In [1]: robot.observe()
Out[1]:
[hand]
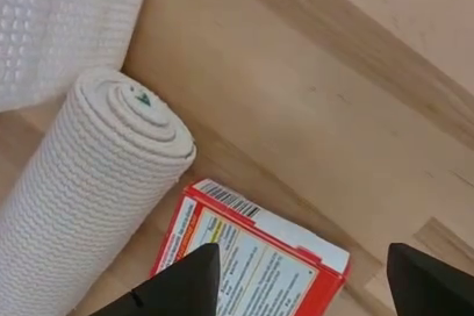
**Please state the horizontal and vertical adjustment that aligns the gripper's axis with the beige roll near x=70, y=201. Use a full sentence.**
To point right at the beige roll near x=70, y=201, I need to shift 9.0 centimeters left and 0.5 centimeters up.

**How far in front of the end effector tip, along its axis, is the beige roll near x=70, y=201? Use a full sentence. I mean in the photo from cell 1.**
The remaining forward travel before the fingers are even with the beige roll near x=70, y=201 is 3.9 centimeters.

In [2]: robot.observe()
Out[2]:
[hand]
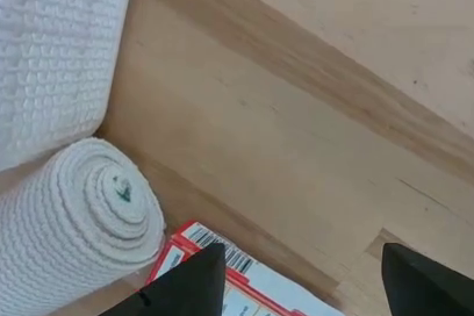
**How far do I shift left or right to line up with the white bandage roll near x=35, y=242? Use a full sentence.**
With respect to the gripper tips, the lateral displacement of the white bandage roll near x=35, y=242 is 9.0 centimeters left.

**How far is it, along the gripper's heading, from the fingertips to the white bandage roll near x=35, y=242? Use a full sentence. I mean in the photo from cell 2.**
The remaining forward travel before the fingers are even with the white bandage roll near x=35, y=242 is 1.5 centimeters.

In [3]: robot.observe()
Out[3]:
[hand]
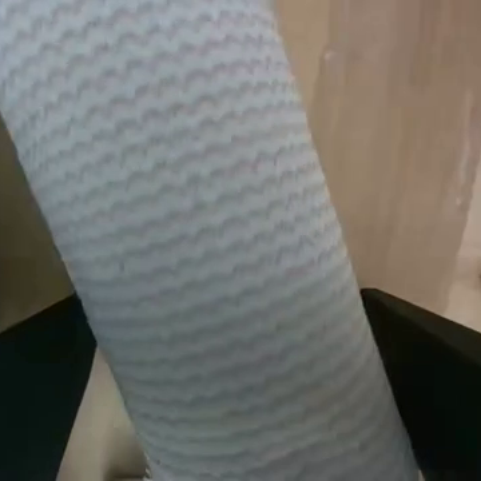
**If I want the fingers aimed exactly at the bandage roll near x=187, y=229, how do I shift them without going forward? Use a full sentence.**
In its own frame, the gripper should go toward the bandage roll near x=187, y=229 by 1.2 centimeters left and 3.4 centimeters up.

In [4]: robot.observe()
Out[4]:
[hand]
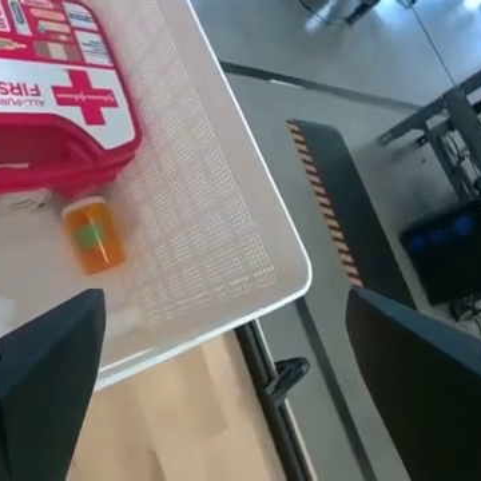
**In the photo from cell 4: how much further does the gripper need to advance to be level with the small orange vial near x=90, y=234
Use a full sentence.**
The along-axis distance from the fingertips to the small orange vial near x=90, y=234 works out to 26.0 centimeters.

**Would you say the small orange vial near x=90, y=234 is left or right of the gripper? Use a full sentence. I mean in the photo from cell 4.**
Relative to my fingers, the small orange vial near x=90, y=234 is on my left.

